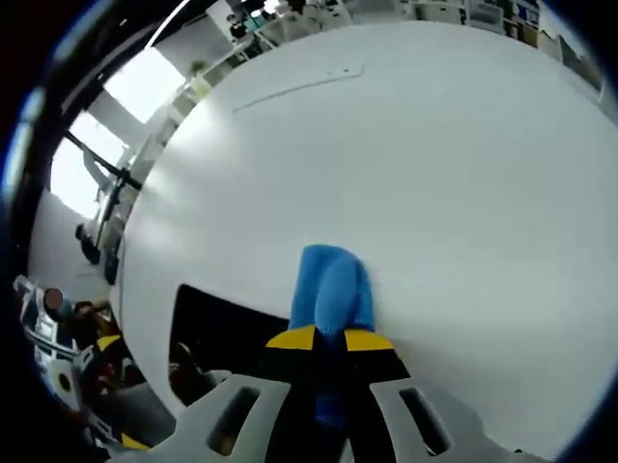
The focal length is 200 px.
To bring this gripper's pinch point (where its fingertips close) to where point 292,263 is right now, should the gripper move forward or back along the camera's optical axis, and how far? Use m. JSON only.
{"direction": "forward", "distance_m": 0.041}

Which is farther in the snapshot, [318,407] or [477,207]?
[477,207]

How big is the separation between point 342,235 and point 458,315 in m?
0.11

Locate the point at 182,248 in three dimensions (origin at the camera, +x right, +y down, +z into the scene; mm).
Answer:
(-195, 18, 242)

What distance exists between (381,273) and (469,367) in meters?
0.10

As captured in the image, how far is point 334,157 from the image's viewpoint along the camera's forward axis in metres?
0.20

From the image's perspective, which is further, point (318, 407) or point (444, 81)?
point (444, 81)

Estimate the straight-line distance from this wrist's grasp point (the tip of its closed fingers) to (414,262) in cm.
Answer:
6.7

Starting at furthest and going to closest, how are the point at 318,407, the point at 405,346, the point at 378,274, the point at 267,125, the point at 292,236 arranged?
the point at 267,125, the point at 292,236, the point at 378,274, the point at 405,346, the point at 318,407

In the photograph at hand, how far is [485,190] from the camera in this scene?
0.13 meters

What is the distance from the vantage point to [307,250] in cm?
13.7

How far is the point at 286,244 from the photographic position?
178 millimetres

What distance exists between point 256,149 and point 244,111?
17.1 cm

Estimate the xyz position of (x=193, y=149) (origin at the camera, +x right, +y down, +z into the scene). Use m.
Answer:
(-0.292, -0.198, 0.373)

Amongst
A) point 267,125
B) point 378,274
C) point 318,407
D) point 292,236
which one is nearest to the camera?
point 318,407

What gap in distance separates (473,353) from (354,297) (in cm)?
9.8

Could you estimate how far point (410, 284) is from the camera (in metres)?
0.13

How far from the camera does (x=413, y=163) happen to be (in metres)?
0.16

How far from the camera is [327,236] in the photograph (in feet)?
0.55

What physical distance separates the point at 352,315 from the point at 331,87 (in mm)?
321

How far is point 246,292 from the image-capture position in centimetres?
17.4

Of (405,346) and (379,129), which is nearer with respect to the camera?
(405,346)

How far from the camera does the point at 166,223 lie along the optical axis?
0.29 m

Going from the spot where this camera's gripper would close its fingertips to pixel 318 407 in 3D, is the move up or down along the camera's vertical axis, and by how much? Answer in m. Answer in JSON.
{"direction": "down", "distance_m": 0.043}

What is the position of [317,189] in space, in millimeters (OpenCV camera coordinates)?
(-3, -44, 189)

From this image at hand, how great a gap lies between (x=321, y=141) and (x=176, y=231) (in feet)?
0.84

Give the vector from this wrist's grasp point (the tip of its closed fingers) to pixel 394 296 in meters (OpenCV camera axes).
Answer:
(0.040, -0.013, 0.003)
